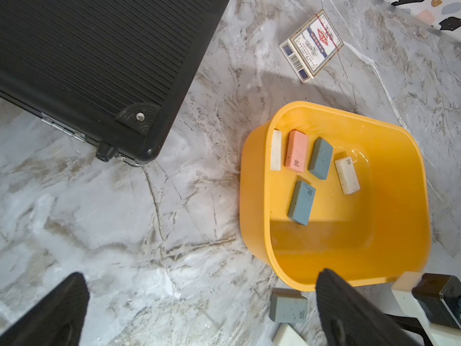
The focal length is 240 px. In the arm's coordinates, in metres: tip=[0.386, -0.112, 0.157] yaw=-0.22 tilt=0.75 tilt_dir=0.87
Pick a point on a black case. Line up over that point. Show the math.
Black case: pixel (71, 15)
Spot straight below the gripper: (140, 231)
Offset right in the image ≈ -0.065 m
Offset up in the image ≈ 0.147 m
Image right, in the arm's axes = (cos(yaw), sin(yaw)) = (cos(-0.22), sin(-0.22)) = (0.976, -0.218)
Image up, in the arm's axes = (-sin(yaw), cos(yaw)) = (0.218, 0.976)
Move = offset right × image right + offset up × image up = -0.065 × (0.976, -0.218) + 0.147 × (0.218, 0.976) = (-0.031, 0.158) m
Goal = tip + move = (0.386, -0.112) + (-0.031, 0.158) = (0.355, 0.046) m
Distance to move = √((-0.031)² + 0.158²) = 0.161 m
Lined up before moving (within 0.02 m)? 0.161 ≥ 0.02, so no
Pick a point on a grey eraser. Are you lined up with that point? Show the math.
Grey eraser: pixel (288, 302)
Spot straight below the gripper: (140, 231)
Offset right in the image ≈ 0.161 m
Offset up in the image ≈ -0.078 m
Image right, in the arm's axes = (cos(yaw), sin(yaw)) = (cos(-0.22), sin(-0.22)) = (0.976, -0.218)
Image up, in the arm's axes = (-sin(yaw), cos(yaw)) = (0.218, 0.976)
Move = offset right × image right + offset up × image up = 0.161 × (0.976, -0.218) + (-0.078) × (0.218, 0.976) = (0.140, -0.111) m
Goal = tip + move = (0.386, -0.112) + (0.140, -0.111) = (0.526, -0.223) m
Distance to move = √(0.140² + (-0.111)²) = 0.179 m
Lined up (within 0.02 m)? 0.179 ≥ 0.02, so no
